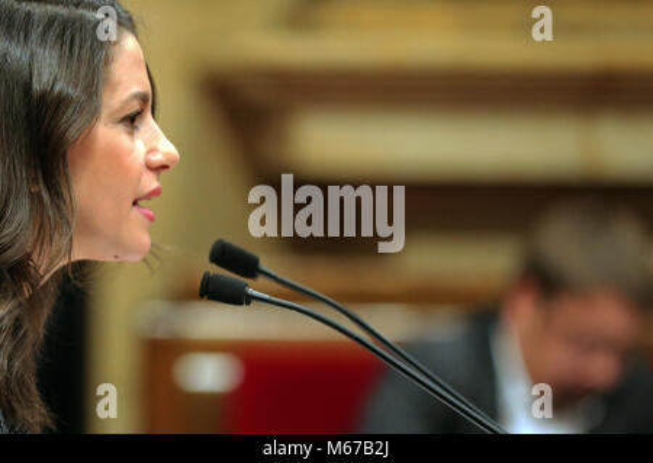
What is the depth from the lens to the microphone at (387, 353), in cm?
434.0
